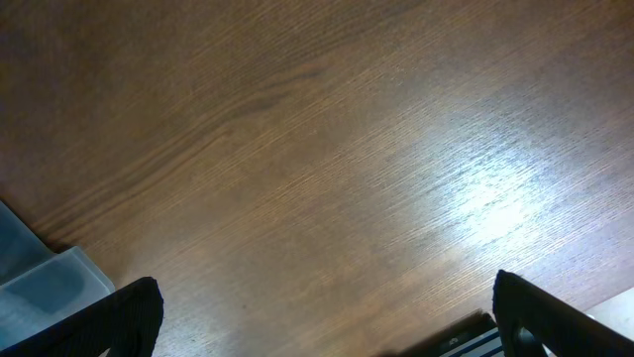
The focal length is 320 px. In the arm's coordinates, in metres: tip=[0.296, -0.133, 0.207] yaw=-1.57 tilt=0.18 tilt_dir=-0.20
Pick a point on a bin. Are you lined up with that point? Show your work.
Bin: at (40, 283)
Spot straight below the gripper: (307, 156)
Gap right in the image ~ -0.238 m
Gap up in the image ~ -0.106 m
Image right, in the arm's axes = (cos(yaw), sin(yaw)) = (cos(-1.57), sin(-1.57)) = (0.001, -1.000)
Image up, in the arm's axes = (-sin(yaw), cos(yaw)) = (1.000, 0.001)
Move = gap right * image right + gap up * image up = -0.238 * (0.001, -1.000) + (-0.106) * (1.000, 0.001) = (-0.106, 0.238) m
Goal = tip + move = (0.296, -0.133) + (-0.106, 0.238) = (0.190, 0.105) m
Length of the move = sqrt((-0.106)**2 + 0.238**2) = 0.261 m
Lined up (within 0.02 m)? 0.261 >= 0.02, so no
